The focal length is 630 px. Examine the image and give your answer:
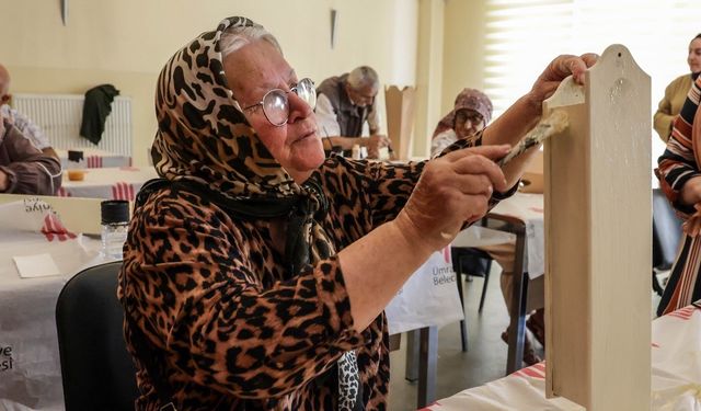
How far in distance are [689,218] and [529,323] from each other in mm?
1514

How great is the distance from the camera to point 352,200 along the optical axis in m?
1.12

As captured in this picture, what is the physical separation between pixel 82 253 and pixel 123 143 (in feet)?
14.6

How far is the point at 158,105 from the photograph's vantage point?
930 millimetres

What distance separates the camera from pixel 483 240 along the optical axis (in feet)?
9.70

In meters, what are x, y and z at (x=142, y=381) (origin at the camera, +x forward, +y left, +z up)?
(0.90, 0.30, -0.25)

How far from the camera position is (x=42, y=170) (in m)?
2.31

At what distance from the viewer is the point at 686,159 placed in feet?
5.22

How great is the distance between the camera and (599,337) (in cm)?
68

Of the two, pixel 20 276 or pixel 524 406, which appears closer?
pixel 524 406

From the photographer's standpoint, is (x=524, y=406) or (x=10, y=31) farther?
(x=10, y=31)

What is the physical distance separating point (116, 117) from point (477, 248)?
13.2 feet

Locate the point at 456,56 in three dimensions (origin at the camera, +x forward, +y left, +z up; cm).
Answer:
(752, -127, 179)

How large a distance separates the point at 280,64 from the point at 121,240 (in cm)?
100

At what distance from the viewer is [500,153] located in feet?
2.18

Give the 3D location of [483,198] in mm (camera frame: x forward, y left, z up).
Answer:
(654, -139, 7)

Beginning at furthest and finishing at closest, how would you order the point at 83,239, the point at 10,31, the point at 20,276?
the point at 10,31, the point at 83,239, the point at 20,276

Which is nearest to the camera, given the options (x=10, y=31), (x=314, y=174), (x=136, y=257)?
(x=136, y=257)

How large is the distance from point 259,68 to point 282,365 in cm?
43

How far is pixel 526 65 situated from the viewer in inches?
267

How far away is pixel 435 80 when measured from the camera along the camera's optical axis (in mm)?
7672

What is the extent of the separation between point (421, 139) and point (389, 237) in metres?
7.18

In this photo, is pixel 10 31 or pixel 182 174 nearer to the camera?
pixel 182 174
